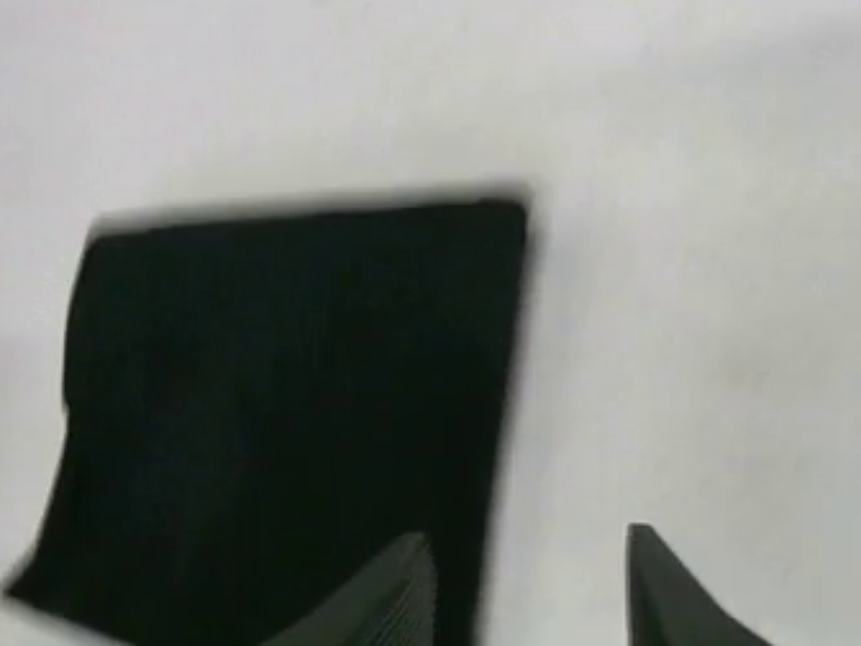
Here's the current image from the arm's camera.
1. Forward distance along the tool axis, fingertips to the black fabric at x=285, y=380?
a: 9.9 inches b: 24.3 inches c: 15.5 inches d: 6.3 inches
d
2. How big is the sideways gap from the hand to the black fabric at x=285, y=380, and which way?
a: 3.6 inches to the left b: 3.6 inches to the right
a
